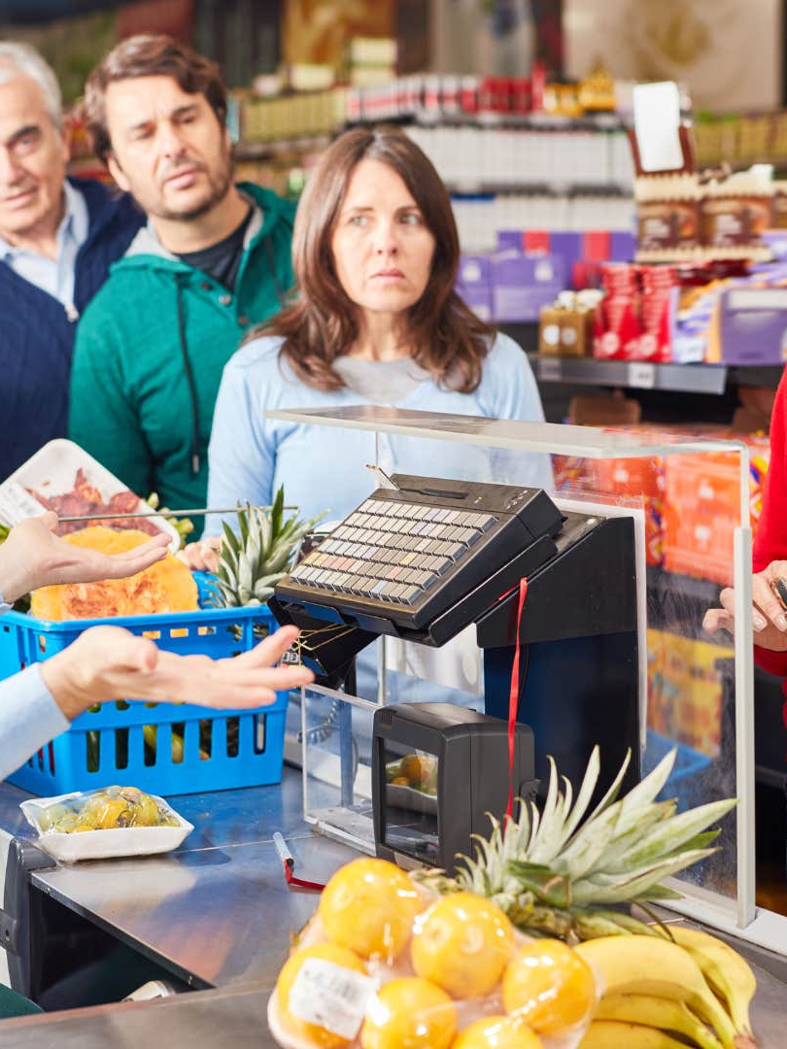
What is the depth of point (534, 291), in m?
6.055
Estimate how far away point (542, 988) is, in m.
1.406
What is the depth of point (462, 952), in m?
1.424
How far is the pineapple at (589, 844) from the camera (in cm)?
159.2
